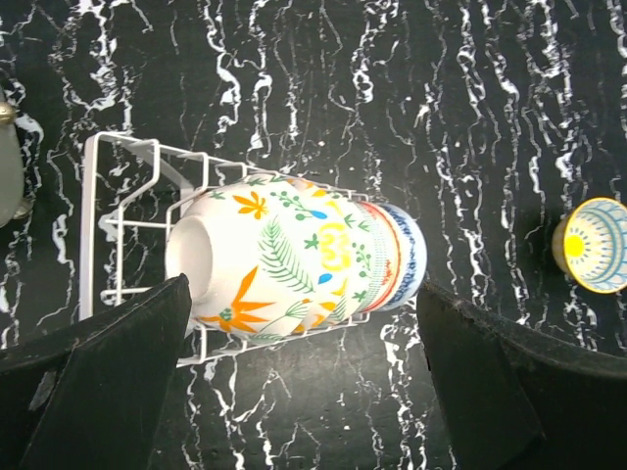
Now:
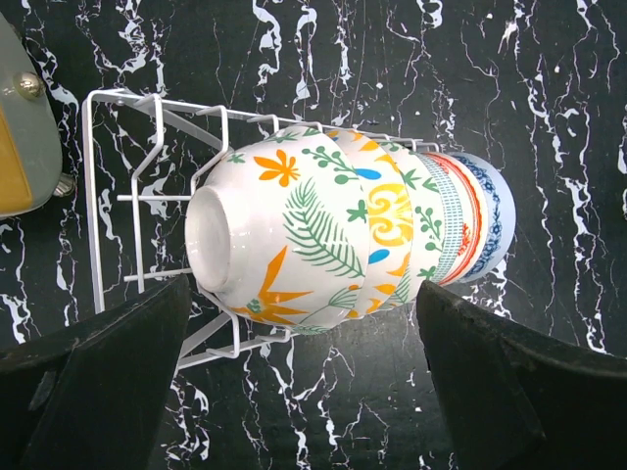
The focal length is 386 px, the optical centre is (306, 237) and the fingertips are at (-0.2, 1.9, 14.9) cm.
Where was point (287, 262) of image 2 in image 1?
[257, 278]
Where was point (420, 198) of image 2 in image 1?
[356, 236]
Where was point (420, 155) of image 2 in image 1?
[356, 203]
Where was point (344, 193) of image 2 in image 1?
[302, 227]
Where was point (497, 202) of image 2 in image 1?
[412, 244]
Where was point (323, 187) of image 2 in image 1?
[286, 222]
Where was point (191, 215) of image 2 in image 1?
[174, 239]
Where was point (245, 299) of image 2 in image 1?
[218, 309]
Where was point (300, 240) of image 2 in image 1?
[268, 261]
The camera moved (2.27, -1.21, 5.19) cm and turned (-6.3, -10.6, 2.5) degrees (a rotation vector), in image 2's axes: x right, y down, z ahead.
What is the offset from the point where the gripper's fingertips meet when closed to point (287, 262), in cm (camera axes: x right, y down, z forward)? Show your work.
Match in image 1: (257, 278)
Lens distortion: small
Without the rotation = (257, 278) rotated by (6.3, 10.6, -2.5) degrees = (330, 236)
Parallax in x = 330 - 287 = 43 px
Pixels from centre = 330 - 306 = 24 px
Depth = (focal length · move right - pixels from centre · move ahead) / parallax = (386 · 2.27 - 24 · 5.19) / 43 = (876.22 - 124.56) / 43 = 751.66 / 43 = 17.5 cm
Right of the camera = (x - centre x) · depth / focal length = (287 - 306) · 17.5 / 386 = -0.9 cm
Down from the camera = (y - centre y) · depth / focal length = (262 - 237) · 17.5 / 386 = 1.1 cm
From the fingertips = (right, down, depth) - fingertips = (-0.9, 1.1, 17.5) - (-0.2, 1.9, 14.9) = (-0.7, -0.8, 2.6) cm
Would closing now pinch that exact spot? no
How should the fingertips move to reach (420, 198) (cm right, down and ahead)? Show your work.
Match in image 1: (356, 236)
Lens distortion: small, but there's too little parallax to triangulate reliably
Estimated depth ≈ 22.7 cm
Right of the camera = (x - centre x) · depth / focal length = (420 - 306) · 22.7 / 386 = 6.7 cm
Down from the camera = (y - centre y) · depth / focal length = (198 - 237) · 22.7 / 386 = -2.3 cm
From the fingertips = (right, down, depth) - fingertips = (6.7, -2.3, 22.7) - (-0.2, 1.9, 14.9) = (6.9, -4.2, 7.8) cm
Would closing now pinch that exact spot? no
